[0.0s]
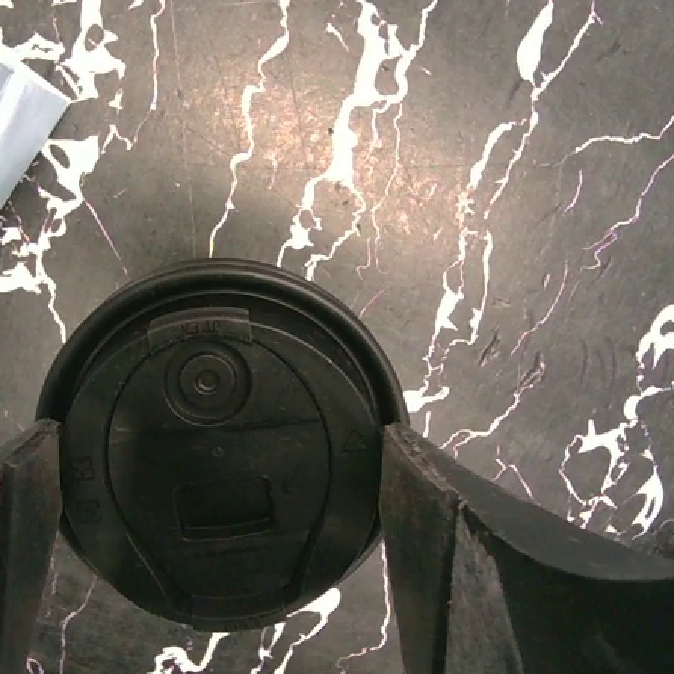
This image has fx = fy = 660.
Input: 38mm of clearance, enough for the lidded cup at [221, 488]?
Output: Nope
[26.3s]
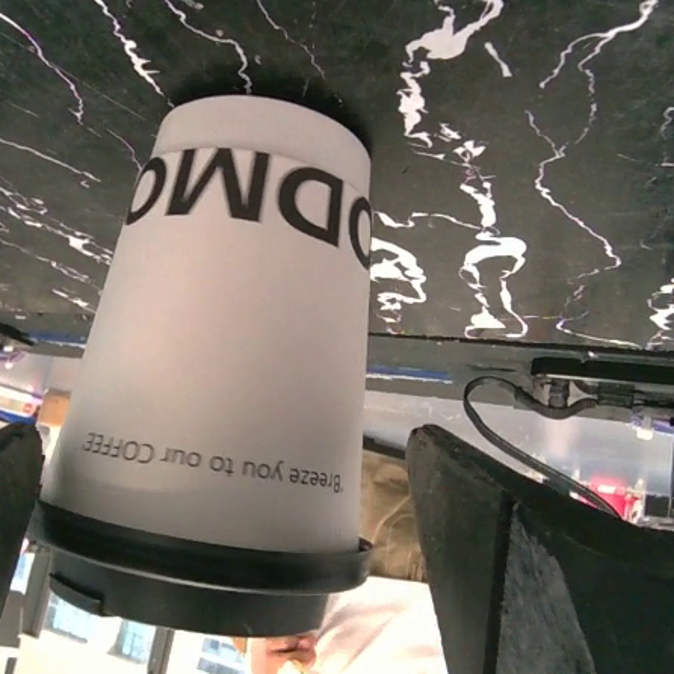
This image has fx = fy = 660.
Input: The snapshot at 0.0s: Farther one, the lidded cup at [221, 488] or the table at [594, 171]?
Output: The table
